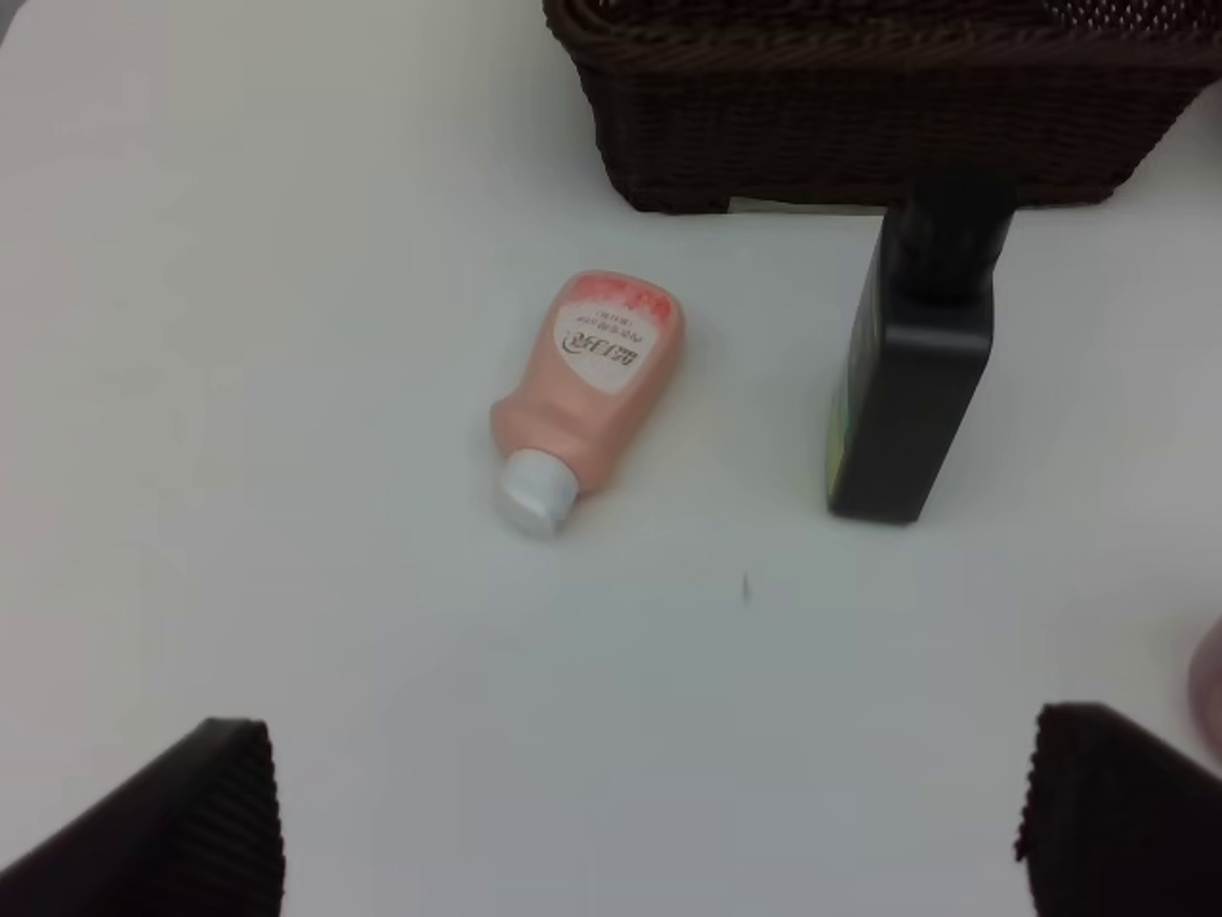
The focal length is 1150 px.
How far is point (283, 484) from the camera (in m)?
0.436
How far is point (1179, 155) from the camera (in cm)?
56.3
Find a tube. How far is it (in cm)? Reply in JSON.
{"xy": [583, 394], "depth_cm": 42.7}
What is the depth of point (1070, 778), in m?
0.111
